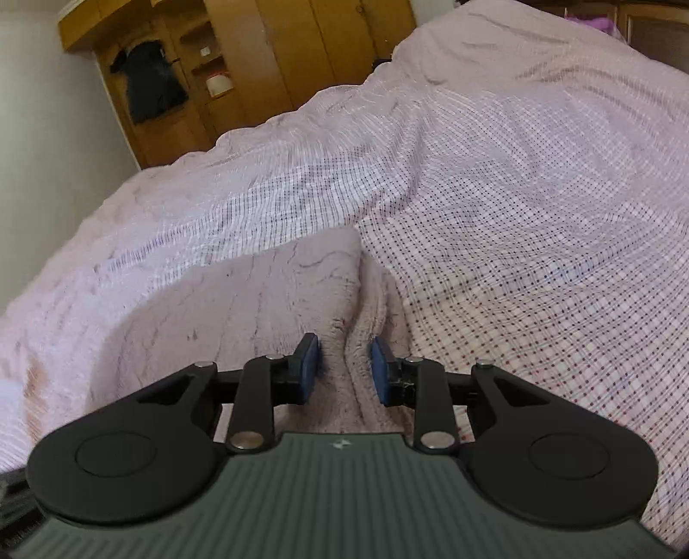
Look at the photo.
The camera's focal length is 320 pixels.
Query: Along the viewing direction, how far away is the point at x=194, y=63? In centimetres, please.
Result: about 274.0cm
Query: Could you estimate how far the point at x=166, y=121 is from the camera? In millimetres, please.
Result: about 3047mm
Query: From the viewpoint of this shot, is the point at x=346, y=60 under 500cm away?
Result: yep
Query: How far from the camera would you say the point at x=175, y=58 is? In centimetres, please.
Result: about 266.1cm
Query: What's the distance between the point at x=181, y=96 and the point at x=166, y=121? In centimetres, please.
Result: about 35.3cm
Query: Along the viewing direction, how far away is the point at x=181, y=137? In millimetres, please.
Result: about 3200mm
